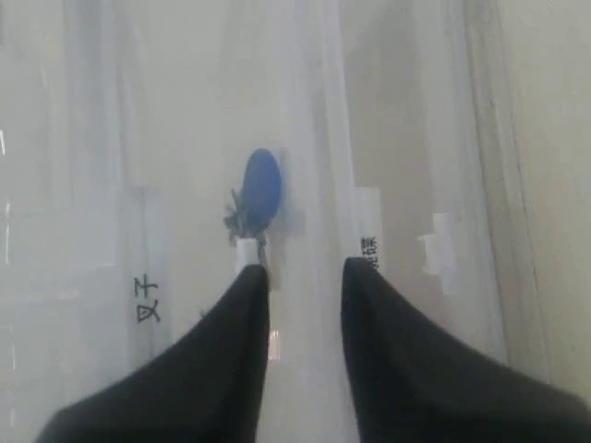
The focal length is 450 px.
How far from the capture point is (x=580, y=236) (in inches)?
5.77

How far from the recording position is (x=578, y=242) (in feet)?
0.48

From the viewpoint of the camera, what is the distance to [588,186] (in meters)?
0.14

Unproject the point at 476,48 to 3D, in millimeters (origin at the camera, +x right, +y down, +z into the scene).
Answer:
(76, -64, 191)

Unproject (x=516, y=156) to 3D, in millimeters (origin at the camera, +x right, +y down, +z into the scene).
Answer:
(84, -17, 172)

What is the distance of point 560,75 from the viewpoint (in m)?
0.15

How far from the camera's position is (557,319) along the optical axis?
0.513 ft

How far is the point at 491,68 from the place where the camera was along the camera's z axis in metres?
0.18

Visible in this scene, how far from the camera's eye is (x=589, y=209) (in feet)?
0.47

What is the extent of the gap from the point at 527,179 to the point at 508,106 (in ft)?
0.10

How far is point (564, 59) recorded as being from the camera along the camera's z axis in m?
0.15

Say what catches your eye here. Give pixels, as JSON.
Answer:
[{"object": "blue fob", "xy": [260, 189]}]

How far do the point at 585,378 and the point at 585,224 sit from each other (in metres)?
0.05
